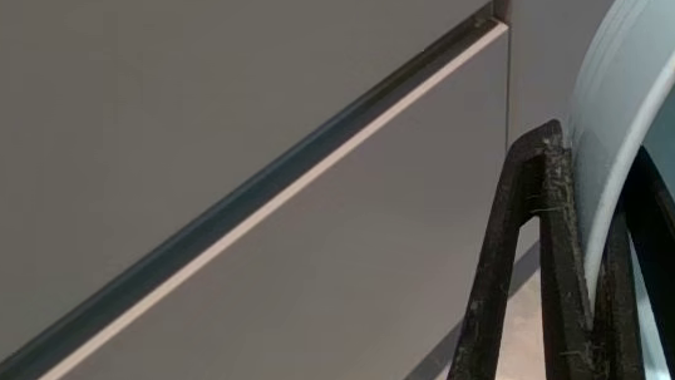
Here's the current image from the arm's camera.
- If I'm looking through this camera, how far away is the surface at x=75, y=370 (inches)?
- 16.7 inches
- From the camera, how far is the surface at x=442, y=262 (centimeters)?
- 67.4 centimeters
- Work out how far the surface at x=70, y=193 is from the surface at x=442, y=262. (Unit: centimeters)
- 36.6 centimeters
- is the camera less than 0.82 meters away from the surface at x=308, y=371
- yes
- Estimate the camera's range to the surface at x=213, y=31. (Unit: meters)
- 0.384 meters
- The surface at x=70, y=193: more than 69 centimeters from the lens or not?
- no
